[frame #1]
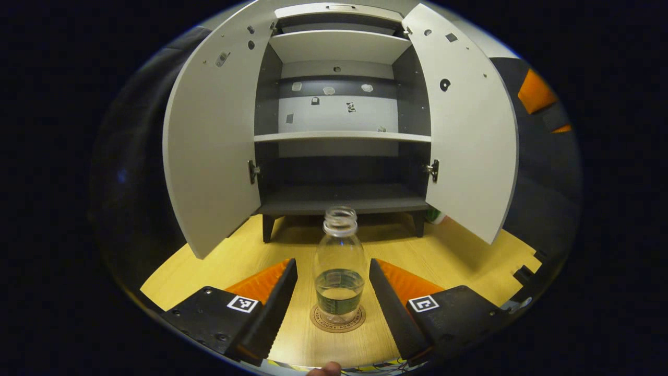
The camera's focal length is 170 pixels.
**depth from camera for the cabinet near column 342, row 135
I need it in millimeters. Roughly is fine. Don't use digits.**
Three hundred sixty-one millimetres

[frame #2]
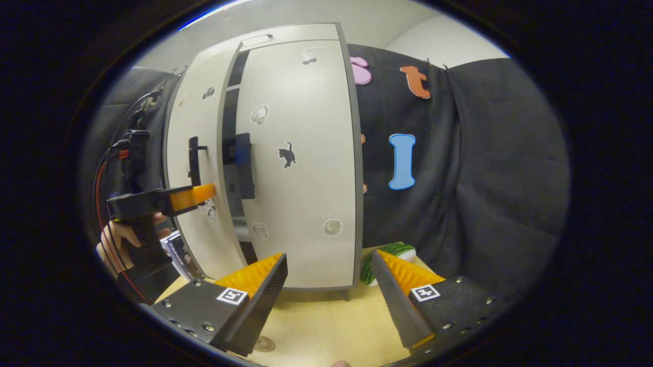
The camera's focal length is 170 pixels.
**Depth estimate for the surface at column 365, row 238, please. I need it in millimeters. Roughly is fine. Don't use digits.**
Eight hundred twenty-five millimetres

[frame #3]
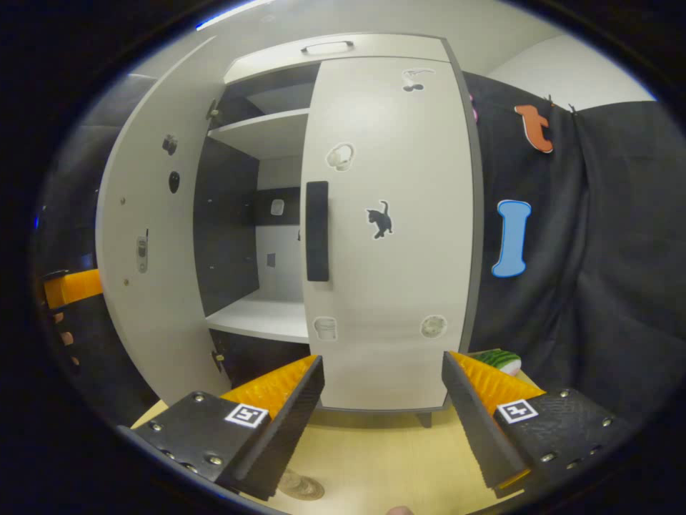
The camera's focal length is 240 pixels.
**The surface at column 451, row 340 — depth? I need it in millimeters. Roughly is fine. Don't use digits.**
Three hundred fourteen millimetres

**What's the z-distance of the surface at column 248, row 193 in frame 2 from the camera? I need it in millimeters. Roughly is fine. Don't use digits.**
Two hundred eighty-six millimetres

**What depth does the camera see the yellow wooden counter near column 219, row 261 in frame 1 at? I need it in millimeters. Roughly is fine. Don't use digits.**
Three hundred forty-three millimetres

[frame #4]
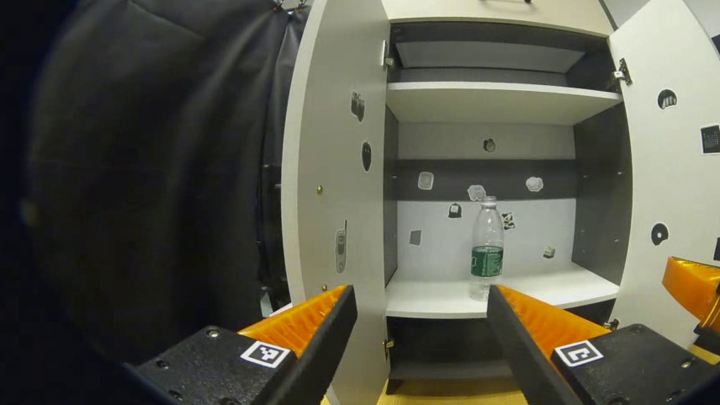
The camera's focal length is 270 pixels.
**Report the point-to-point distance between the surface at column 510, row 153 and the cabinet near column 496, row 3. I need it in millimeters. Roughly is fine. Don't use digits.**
Four hundred seventeen millimetres

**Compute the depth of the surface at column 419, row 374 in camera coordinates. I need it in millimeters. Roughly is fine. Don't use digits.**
Four hundred fifty-two millimetres

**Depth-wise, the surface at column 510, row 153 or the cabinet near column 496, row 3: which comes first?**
The cabinet near column 496, row 3

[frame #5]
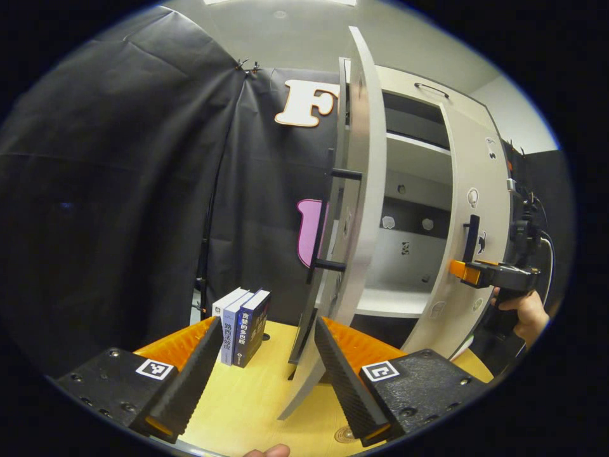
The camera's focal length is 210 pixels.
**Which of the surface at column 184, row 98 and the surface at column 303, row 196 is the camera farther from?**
The surface at column 303, row 196

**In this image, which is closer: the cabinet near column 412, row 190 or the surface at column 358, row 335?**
The surface at column 358, row 335

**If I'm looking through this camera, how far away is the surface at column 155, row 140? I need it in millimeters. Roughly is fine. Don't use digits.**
Three hundred ninety-one millimetres

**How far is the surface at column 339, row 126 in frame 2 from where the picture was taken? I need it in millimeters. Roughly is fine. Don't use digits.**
Three hundred six millimetres

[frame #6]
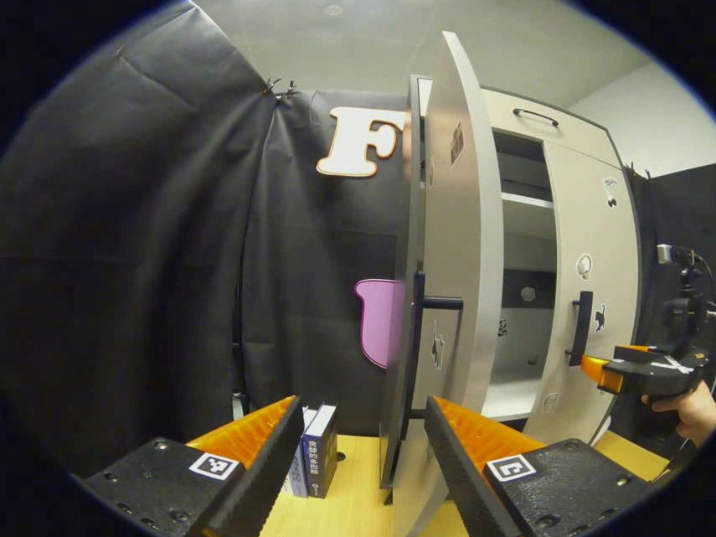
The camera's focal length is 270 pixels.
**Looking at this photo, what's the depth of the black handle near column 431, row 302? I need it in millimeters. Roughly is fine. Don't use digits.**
One hundred seventy-one millimetres

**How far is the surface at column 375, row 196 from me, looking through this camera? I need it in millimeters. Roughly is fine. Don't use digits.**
Seven hundred thirty-eight millimetres

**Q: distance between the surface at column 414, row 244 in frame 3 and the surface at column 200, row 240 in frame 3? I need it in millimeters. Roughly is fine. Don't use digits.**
Four hundred sixteen millimetres

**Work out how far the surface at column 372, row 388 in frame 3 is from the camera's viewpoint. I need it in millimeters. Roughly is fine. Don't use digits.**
Three hundred fifty-four millimetres

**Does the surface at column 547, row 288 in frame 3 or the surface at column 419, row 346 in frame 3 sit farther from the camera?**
The surface at column 547, row 288 in frame 3

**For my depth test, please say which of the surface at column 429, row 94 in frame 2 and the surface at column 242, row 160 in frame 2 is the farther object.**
The surface at column 429, row 94 in frame 2

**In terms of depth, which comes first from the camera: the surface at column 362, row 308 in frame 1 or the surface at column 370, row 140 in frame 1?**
The surface at column 362, row 308 in frame 1

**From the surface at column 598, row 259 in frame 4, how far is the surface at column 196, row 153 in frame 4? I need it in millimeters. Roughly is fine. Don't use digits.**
One thousand fifteen millimetres

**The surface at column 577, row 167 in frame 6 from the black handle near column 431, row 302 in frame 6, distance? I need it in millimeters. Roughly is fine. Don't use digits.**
Four hundred ninety-nine millimetres

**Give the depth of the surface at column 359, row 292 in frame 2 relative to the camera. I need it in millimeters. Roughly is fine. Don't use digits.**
Four hundred ninety-five millimetres

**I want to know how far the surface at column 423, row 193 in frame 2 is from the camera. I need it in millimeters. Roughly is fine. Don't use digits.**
Seven hundred sixty-one millimetres

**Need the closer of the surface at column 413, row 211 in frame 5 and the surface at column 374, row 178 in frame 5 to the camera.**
The surface at column 374, row 178 in frame 5

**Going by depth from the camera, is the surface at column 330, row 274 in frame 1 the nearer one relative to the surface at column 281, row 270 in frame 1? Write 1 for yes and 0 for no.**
0

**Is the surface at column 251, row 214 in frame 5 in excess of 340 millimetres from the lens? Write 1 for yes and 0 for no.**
1

